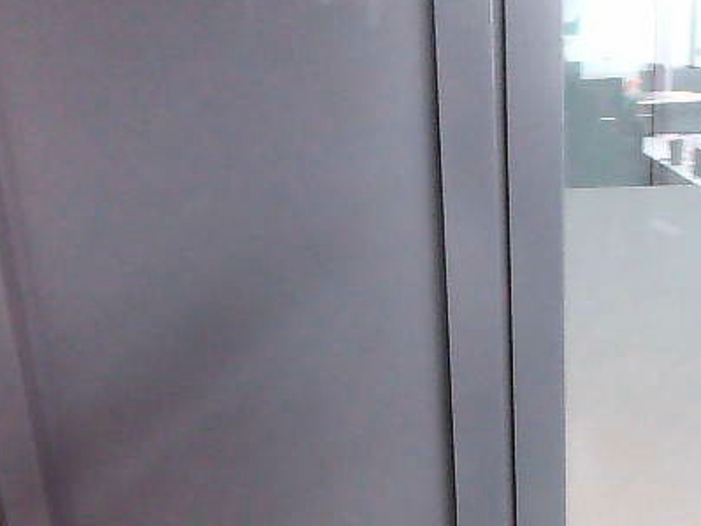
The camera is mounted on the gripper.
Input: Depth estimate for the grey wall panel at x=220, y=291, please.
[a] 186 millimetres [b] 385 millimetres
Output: [b]
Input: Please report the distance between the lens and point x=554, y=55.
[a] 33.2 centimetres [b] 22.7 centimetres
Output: [a]
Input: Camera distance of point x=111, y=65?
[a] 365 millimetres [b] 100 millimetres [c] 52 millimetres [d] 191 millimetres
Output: [a]
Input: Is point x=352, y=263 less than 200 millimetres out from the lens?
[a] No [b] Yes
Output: [a]
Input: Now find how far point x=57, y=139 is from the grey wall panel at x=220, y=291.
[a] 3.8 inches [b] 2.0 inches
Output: [a]
